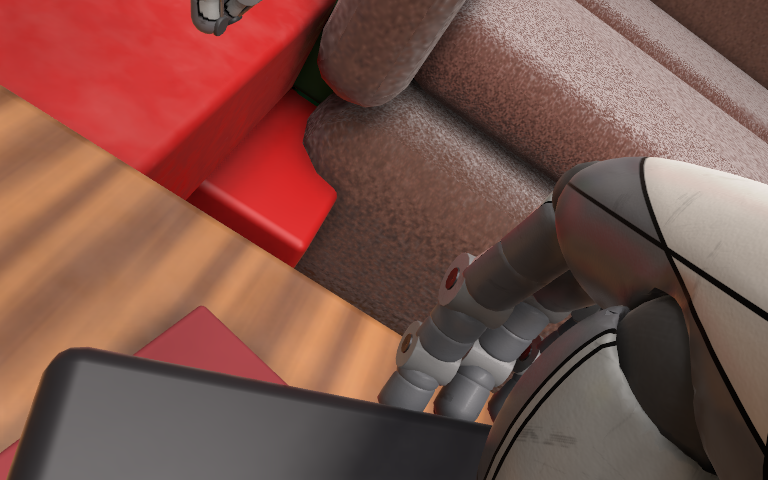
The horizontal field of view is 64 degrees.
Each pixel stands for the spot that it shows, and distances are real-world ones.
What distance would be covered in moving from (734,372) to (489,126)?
0.877 meters

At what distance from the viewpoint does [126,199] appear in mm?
436

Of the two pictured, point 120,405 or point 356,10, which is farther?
point 356,10

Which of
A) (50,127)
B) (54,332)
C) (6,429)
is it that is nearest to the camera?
(6,429)

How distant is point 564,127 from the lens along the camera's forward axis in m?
0.885

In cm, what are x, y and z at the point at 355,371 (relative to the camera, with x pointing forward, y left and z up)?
(44.4, 2.0, -9.4)

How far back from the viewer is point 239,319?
1.384ft

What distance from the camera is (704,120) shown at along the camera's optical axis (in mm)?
1130

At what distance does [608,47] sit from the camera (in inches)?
43.67

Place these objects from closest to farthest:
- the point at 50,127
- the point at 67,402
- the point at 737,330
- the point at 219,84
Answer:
the point at 737,330, the point at 67,402, the point at 50,127, the point at 219,84

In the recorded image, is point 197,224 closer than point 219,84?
Yes

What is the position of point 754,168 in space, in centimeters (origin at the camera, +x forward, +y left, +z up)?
(110.0, -65.9, 12.7)

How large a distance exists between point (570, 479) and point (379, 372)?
14.96 inches

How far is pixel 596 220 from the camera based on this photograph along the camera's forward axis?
0.356 ft

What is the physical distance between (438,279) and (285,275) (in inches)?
18.75

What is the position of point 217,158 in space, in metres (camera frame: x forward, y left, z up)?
(0.742, 0.200, 0.098)

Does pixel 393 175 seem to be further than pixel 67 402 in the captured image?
Yes

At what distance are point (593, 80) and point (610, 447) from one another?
0.962 metres

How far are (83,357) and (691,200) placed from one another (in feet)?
0.438

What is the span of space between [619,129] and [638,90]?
0.187 metres

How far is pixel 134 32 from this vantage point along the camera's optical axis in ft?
1.920

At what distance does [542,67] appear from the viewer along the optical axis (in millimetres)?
888

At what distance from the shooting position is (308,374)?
0.423 m
